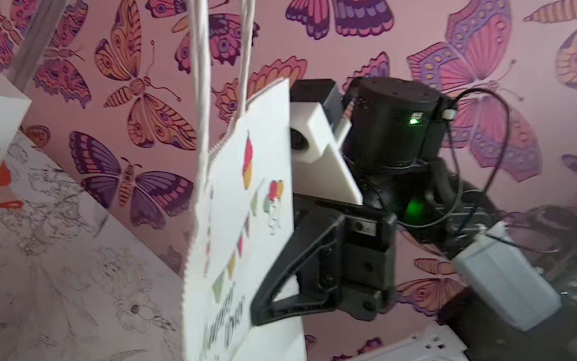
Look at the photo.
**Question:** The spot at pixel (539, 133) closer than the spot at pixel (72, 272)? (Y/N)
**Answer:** N

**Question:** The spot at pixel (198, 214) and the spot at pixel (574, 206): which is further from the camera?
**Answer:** the spot at pixel (574, 206)

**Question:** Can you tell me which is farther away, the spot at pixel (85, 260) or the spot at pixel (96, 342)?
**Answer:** the spot at pixel (85, 260)

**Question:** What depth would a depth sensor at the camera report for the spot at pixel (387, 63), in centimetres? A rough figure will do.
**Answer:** 72 cm

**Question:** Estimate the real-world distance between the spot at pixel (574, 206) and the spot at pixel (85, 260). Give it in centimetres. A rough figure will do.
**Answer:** 78 cm

